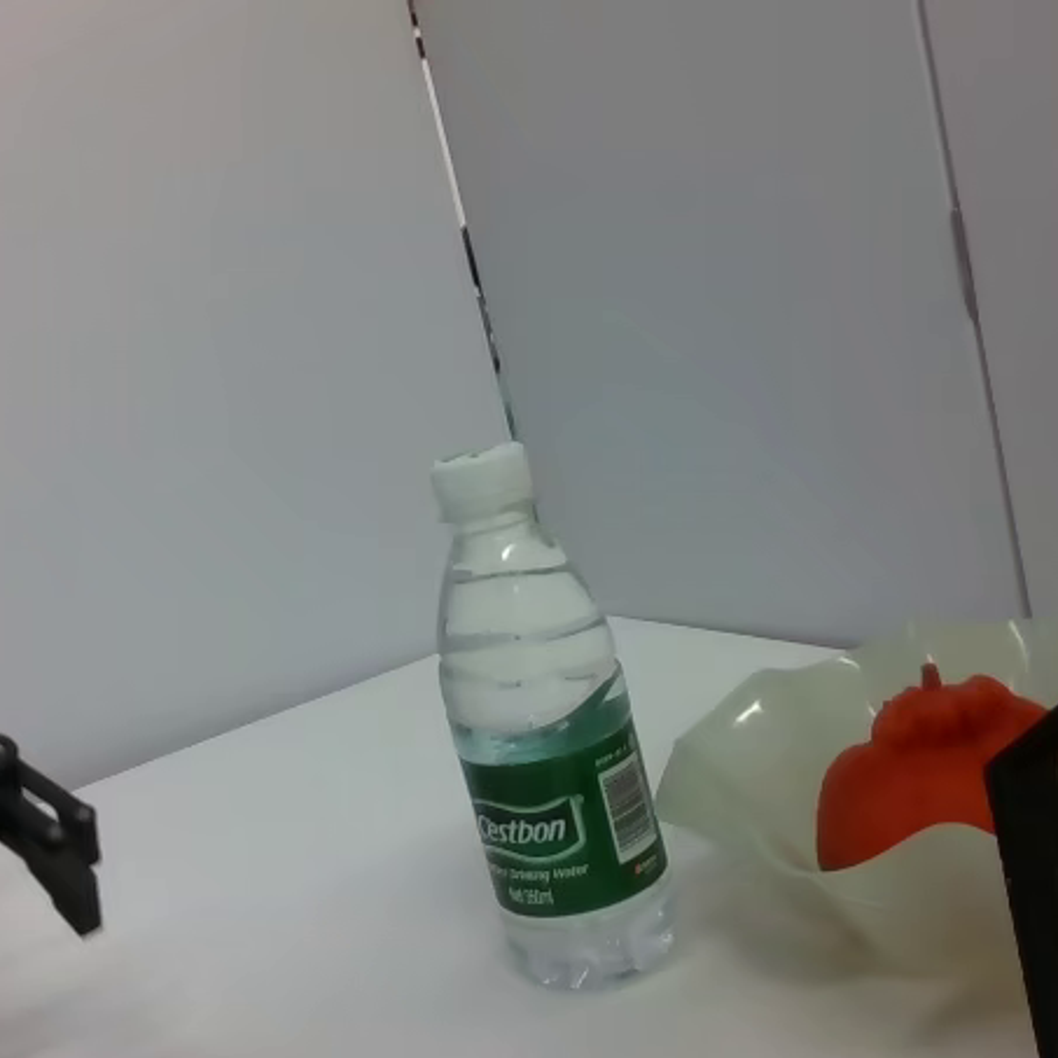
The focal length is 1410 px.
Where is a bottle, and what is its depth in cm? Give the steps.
Position in the image: (533, 678)
Endpoints: (475, 454), (607, 984)
Span in pixels = √((607 - 475)² + (984 - 454)²) = 546 px
Physical span ≈ 17.9 cm
Depth = focal length × physical span / span in pixels = 1410 × 17.9 / 546 = 46.2 cm
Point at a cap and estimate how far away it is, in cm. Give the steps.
Position in the image: (477, 484)
Endpoints: (437, 495), (528, 470)
Span in pixels = √((528 - 437)² + (495 - 470)²) = 94 px
Physical span ≈ 2.9 cm
Depth = focal length × physical span / span in pixels = 1410 × 2.9 / 94 = 43.5 cm
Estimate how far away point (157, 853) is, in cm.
70.6
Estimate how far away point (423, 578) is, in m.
0.969
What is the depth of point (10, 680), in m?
0.868
